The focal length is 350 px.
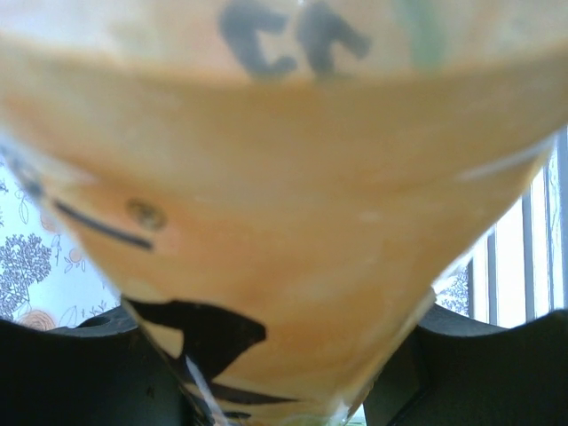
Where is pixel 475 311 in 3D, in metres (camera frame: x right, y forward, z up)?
(0.162, 0.286, -0.081)

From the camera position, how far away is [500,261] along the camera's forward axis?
28.8cm

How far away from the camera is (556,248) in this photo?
285 millimetres

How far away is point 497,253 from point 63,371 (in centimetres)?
32.2

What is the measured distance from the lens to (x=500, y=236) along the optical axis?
0.953 feet

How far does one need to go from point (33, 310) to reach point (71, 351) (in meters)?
0.339

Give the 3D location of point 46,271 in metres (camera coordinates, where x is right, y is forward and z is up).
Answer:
(-0.216, 0.317, -0.053)

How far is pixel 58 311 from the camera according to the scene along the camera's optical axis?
0.313 m

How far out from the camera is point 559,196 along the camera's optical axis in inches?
11.37

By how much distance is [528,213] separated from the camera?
0.290 m

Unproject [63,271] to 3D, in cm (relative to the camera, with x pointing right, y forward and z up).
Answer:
(-19.9, 31.6, -5.3)

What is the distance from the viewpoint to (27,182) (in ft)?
1.091

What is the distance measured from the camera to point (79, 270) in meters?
0.315

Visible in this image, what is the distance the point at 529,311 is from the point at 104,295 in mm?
365

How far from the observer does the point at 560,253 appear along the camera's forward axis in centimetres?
28.5
